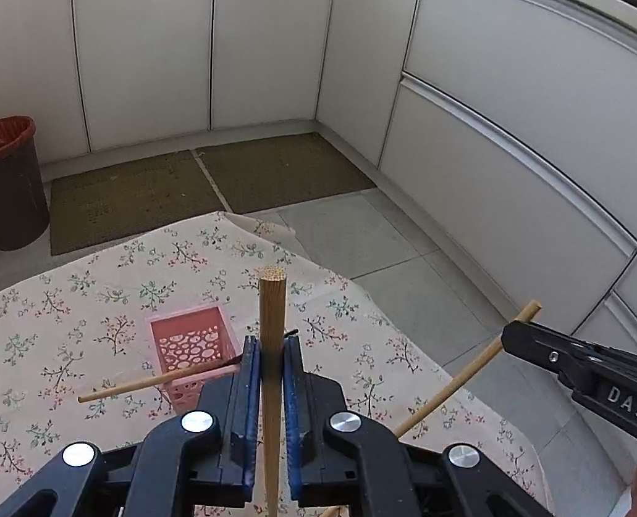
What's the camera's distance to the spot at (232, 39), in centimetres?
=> 99.6 centimetres
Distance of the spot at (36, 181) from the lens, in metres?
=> 0.779 metres
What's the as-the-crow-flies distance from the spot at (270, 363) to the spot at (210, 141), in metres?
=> 1.256 metres
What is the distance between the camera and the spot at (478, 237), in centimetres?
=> 87.7 centimetres
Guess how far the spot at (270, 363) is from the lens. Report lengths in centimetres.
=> 11.3 centimetres
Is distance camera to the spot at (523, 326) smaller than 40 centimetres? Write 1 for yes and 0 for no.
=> 1
